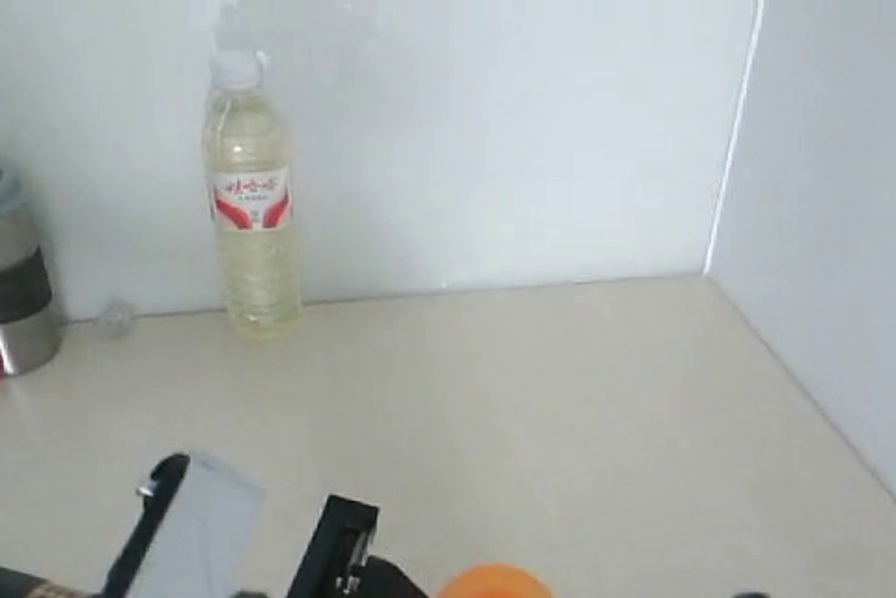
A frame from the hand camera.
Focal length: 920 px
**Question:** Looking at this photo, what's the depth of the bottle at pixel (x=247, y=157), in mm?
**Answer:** about 694 mm

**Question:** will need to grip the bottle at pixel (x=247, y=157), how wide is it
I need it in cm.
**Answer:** about 5.9 cm

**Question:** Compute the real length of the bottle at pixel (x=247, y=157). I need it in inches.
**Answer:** about 9.3 in

